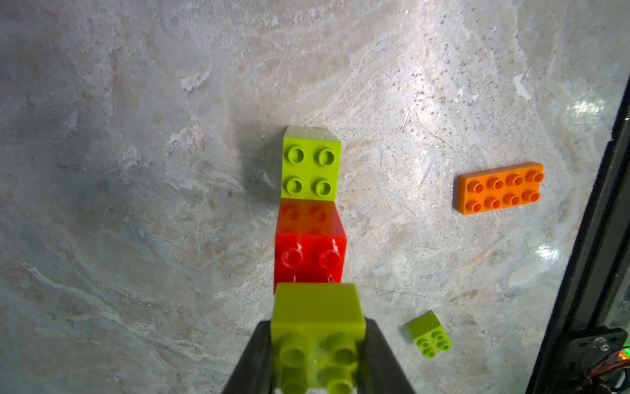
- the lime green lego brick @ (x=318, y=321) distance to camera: 8cm
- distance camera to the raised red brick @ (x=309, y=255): 11cm
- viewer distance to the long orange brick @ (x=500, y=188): 20cm
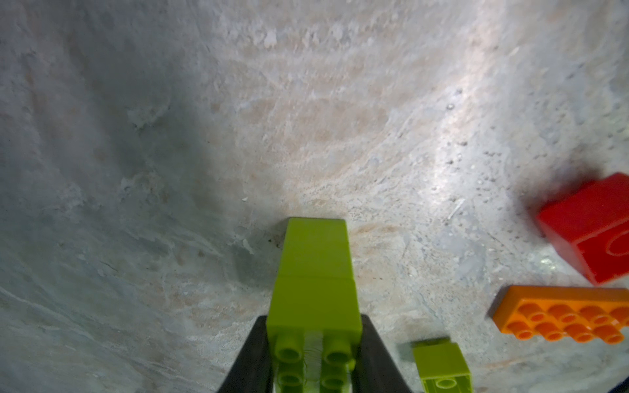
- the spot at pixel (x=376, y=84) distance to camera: 9cm
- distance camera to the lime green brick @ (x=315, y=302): 8cm
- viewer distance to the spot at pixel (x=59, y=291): 17cm
